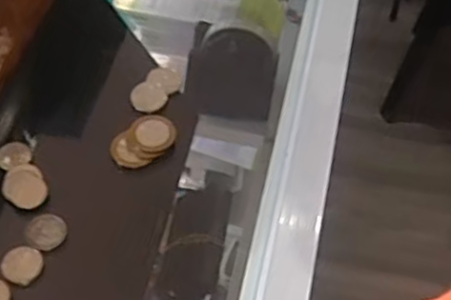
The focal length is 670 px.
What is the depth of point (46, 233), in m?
0.403
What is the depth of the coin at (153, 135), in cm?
44.6
